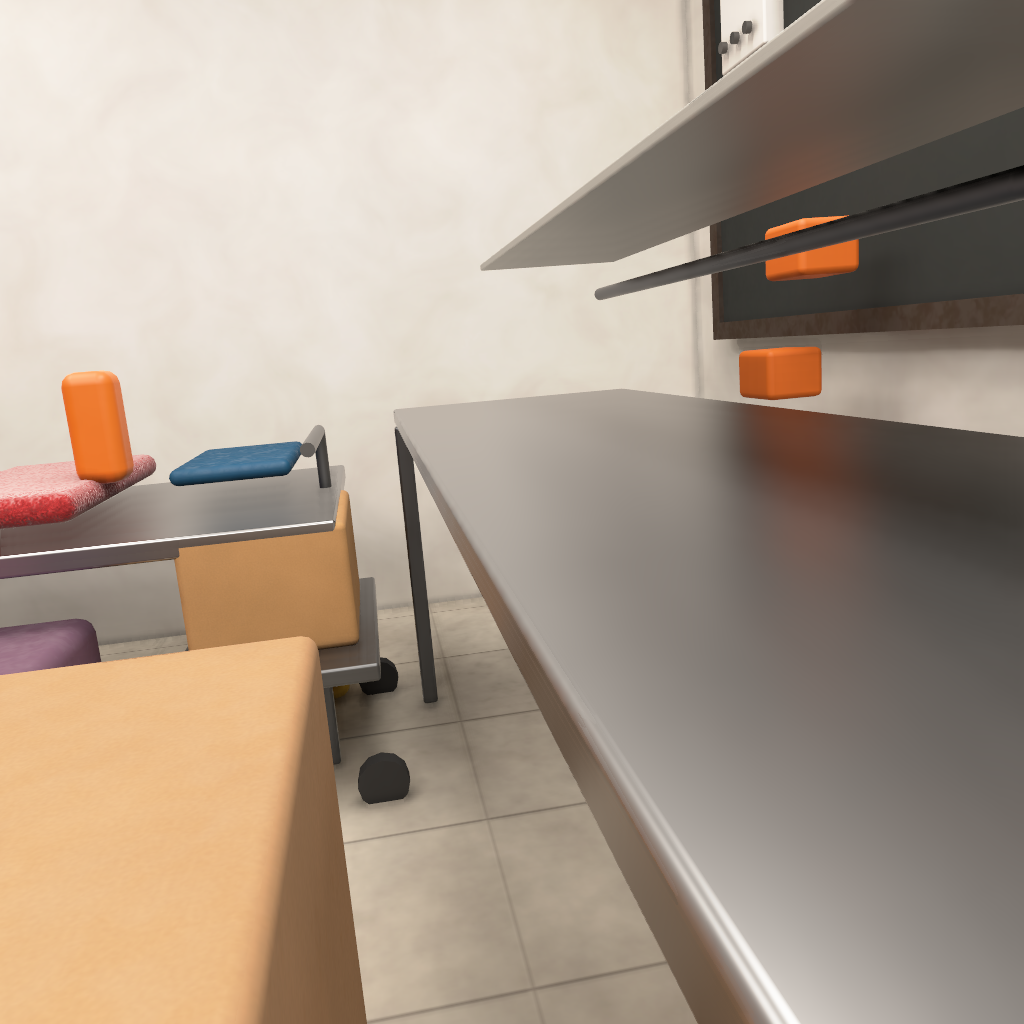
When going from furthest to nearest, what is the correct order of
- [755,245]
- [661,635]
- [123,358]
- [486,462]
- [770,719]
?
[123,358] → [755,245] → [486,462] → [661,635] → [770,719]

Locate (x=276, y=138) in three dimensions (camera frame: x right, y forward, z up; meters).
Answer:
(-0.993, 3.578, 1.576)

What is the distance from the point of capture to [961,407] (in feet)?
7.551

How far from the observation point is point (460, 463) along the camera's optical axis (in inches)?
53.16

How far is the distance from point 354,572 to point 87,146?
7.524 ft

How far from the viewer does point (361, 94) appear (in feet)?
11.824

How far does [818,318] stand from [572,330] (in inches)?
53.92

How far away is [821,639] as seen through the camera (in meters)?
0.483

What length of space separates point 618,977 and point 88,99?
367.7 centimetres

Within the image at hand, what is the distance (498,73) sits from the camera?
12.084 feet

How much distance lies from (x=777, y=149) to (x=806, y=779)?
3.610 ft

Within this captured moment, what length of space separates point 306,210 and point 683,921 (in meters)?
3.780

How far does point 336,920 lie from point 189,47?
364.3cm

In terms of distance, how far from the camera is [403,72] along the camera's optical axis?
11.867 ft

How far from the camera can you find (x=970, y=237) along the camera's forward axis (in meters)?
2.100

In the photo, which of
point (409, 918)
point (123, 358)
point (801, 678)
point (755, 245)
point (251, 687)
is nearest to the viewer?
point (801, 678)

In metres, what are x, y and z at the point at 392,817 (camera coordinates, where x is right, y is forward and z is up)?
(-0.311, 2.207, -0.795)

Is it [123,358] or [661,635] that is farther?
[123,358]

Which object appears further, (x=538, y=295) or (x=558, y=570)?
(x=538, y=295)

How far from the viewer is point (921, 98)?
98.4 centimetres

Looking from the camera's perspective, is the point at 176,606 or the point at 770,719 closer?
the point at 770,719

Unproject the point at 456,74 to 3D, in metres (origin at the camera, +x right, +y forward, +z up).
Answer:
(-0.239, 3.655, 1.885)

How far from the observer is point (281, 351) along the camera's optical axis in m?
3.733
